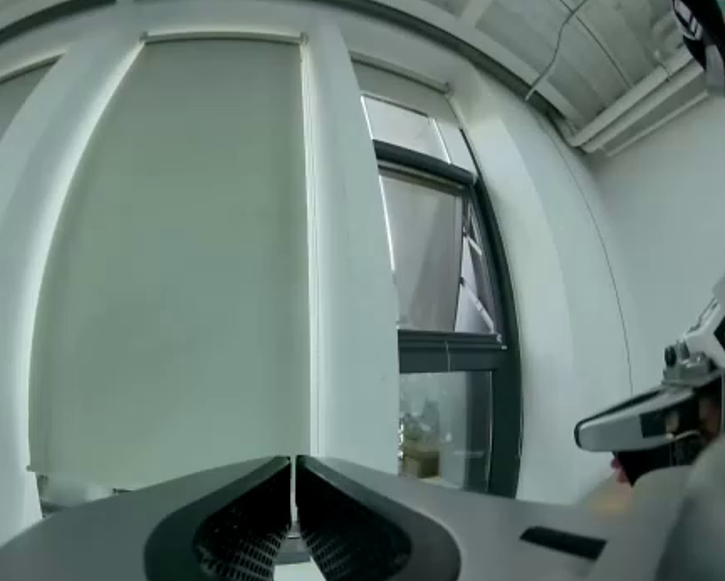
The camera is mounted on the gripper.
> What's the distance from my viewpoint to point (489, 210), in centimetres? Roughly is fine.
~129 cm
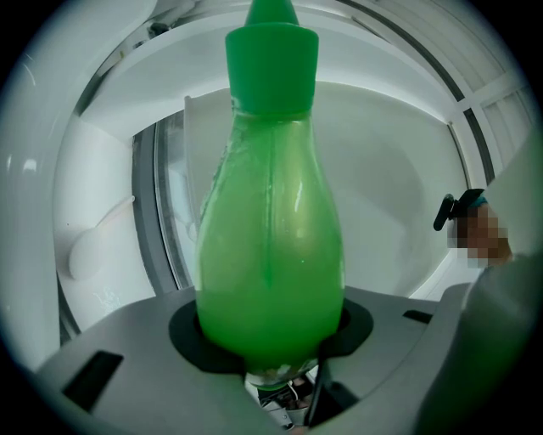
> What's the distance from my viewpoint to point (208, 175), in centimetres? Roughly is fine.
~25 cm
